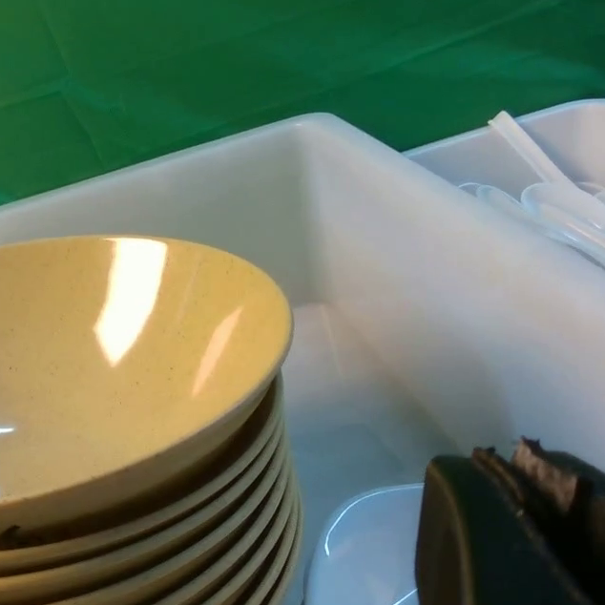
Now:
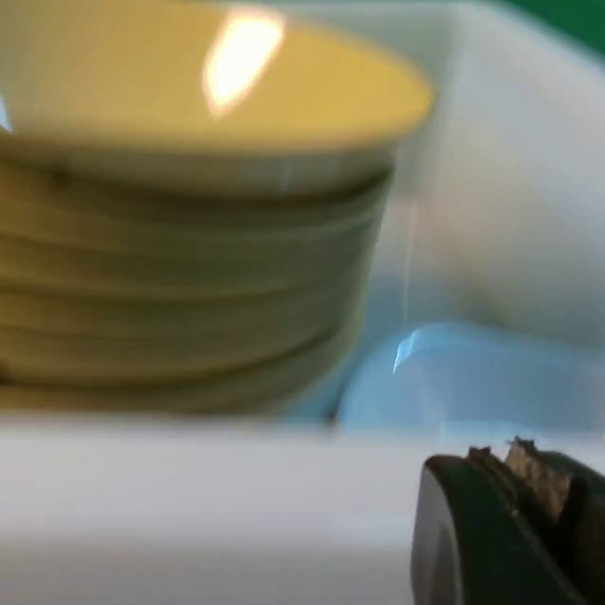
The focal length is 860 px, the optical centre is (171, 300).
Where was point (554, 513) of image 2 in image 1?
on the gripper
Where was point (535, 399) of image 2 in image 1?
hidden
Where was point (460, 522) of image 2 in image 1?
on the gripper
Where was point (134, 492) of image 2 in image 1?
out of view
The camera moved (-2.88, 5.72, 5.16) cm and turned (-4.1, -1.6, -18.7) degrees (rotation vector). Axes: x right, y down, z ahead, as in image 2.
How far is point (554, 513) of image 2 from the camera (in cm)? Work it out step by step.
Same point in image 1: it moves with the camera, so can't triangulate
Estimated depth ≈ 9.9 cm
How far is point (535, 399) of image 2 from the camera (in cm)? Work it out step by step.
Same point in image 1: hidden, so can't triangulate
Estimated depth ≈ 30.0 cm
